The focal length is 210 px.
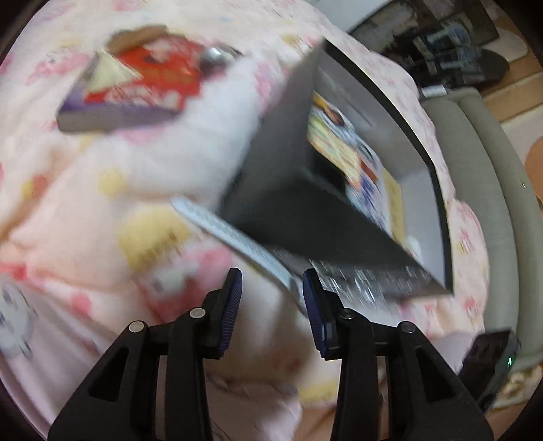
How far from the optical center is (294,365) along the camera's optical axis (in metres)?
0.126

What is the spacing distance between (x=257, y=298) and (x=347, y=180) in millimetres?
141

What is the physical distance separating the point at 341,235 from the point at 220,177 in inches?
3.73

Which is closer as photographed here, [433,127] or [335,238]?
[335,238]

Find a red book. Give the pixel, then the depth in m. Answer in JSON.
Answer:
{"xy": [135, 84], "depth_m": 0.116}

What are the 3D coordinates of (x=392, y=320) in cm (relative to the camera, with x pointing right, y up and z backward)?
(16.4, -13.1, -22.2)

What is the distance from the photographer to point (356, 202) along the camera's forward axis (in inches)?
7.63

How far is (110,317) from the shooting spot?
3.45 inches

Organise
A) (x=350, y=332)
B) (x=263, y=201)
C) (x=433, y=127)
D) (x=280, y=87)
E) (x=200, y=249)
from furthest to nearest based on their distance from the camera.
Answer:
(x=433, y=127)
(x=280, y=87)
(x=200, y=249)
(x=263, y=201)
(x=350, y=332)

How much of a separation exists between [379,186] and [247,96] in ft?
0.609

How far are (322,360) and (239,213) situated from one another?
131 mm

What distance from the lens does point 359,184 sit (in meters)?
0.205

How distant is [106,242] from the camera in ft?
0.305

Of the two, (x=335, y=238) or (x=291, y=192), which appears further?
(x=335, y=238)

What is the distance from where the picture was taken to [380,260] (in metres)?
0.121

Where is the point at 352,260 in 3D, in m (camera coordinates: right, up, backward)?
(0.055, -0.026, -0.130)

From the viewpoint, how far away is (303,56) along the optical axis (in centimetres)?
27.1

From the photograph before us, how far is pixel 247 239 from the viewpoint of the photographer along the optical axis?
0.136 metres
